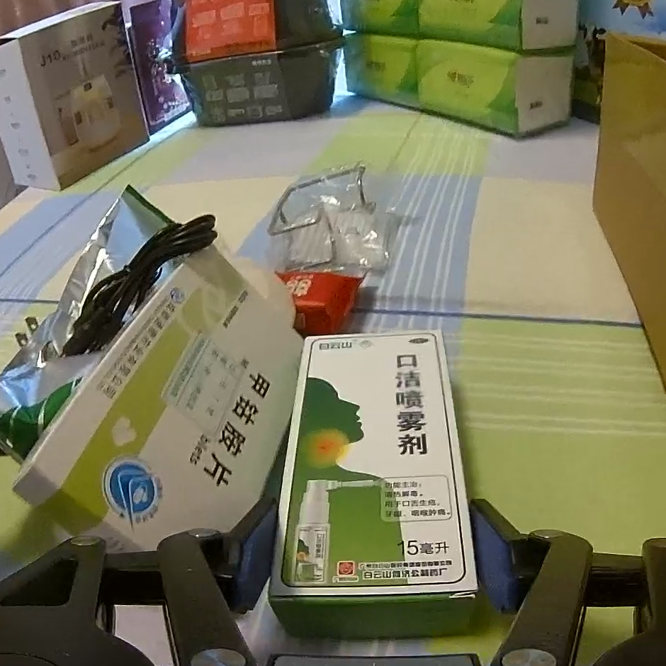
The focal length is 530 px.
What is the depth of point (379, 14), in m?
0.477
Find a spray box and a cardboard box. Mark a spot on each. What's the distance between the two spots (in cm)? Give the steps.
Spray box: at (375, 536), depth ≈ 12.9 cm
Cardboard box: at (61, 82), depth ≈ 40.7 cm
Gap in the image plane ≈ 46.6 cm
Depth gap = 40.7 − 12.9 = 27.8 cm
Straight-line distance = √(gap in the image plane² + depth gap²) = √(46.6² + 27.8²) = 54.3 cm
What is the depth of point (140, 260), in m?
0.191
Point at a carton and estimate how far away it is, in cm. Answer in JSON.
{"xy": [517, 8], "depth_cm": 35.5}
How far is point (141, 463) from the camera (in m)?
0.143
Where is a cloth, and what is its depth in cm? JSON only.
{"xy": [501, 255], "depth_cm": 30.2}
